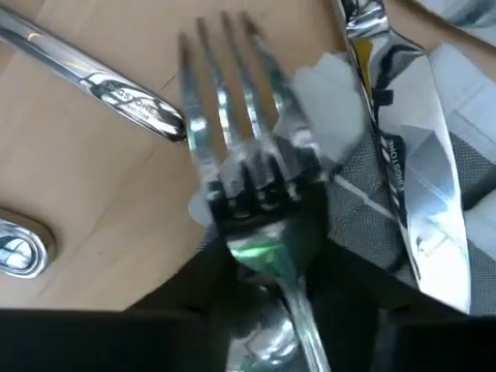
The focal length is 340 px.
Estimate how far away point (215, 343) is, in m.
0.07
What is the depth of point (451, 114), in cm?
9.4
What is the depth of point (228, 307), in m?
0.08
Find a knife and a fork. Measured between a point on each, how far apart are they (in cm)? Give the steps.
Knife: pixel (389, 60), depth ≈ 8.9 cm
Fork: pixel (267, 206), depth ≈ 8.3 cm
Difference across the image ≈ 5.1 cm
Depth difference = 8.9 - 8.3 = 0.6 cm
Total distance = √(difference across the image² + depth difference²) = √(5.1² + 0.6²) = 5.1 cm
